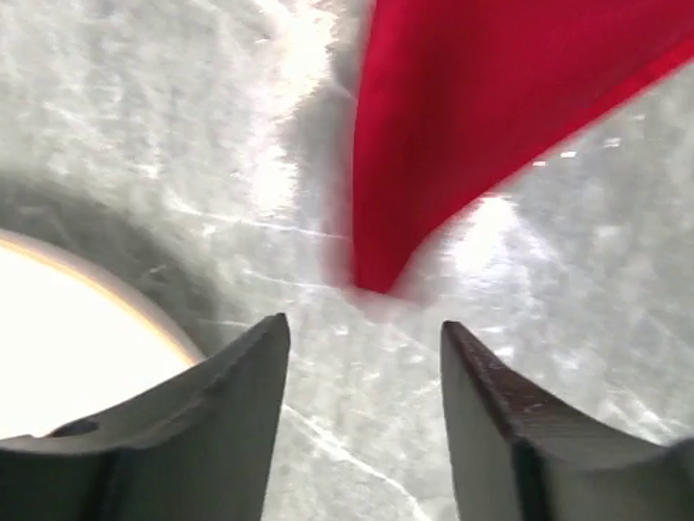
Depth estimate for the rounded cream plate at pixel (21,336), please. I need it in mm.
215 mm
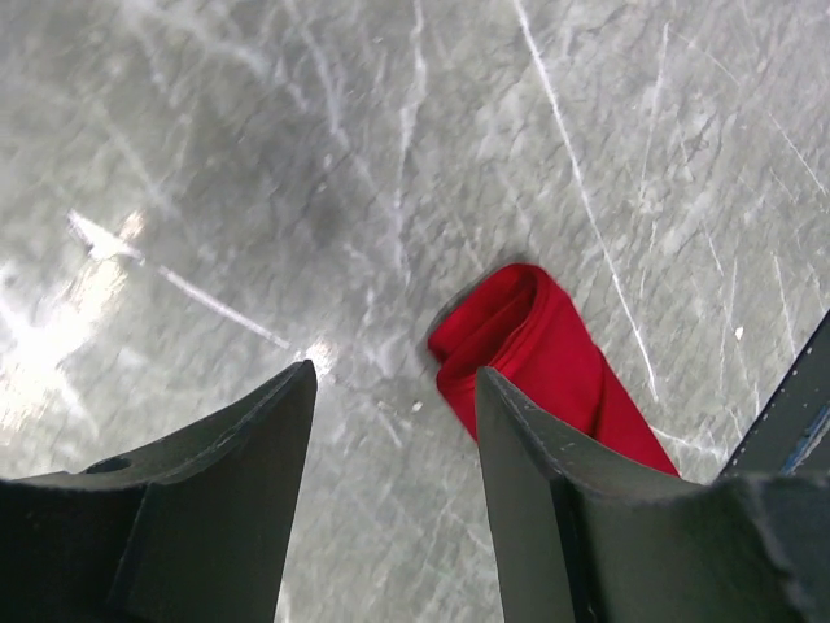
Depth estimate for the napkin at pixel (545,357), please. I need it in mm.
267 mm
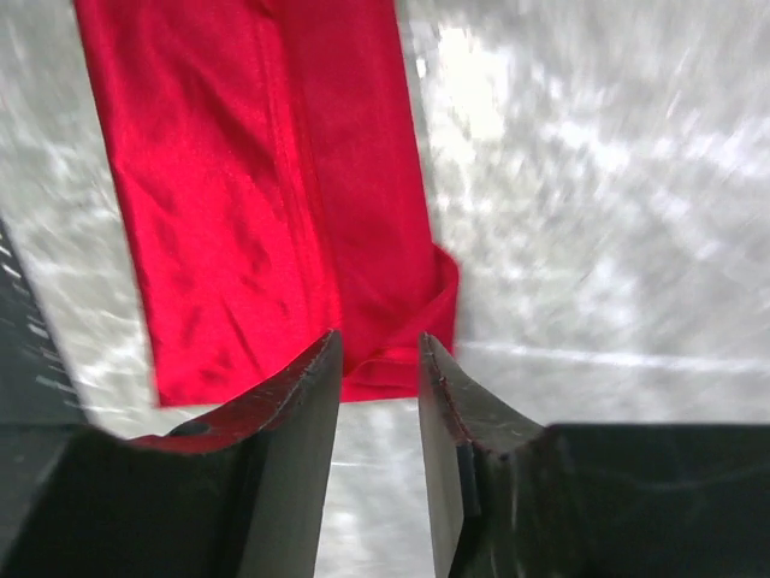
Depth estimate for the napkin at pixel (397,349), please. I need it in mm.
245 mm
